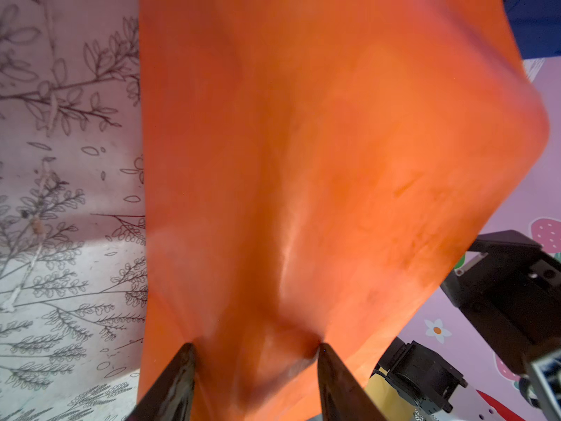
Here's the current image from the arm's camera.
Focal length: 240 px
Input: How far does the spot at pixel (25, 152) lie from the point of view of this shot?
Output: Around 7.1 centimeters.
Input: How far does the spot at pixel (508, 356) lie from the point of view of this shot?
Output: Around 17.0 centimeters.
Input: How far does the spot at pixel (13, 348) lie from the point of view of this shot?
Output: Around 9.0 centimeters.
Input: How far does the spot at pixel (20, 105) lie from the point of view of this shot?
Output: Around 6.7 centimeters.
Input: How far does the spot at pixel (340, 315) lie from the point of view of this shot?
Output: Around 9.3 centimeters.
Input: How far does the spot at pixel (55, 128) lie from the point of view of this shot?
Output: Around 7.4 centimeters.
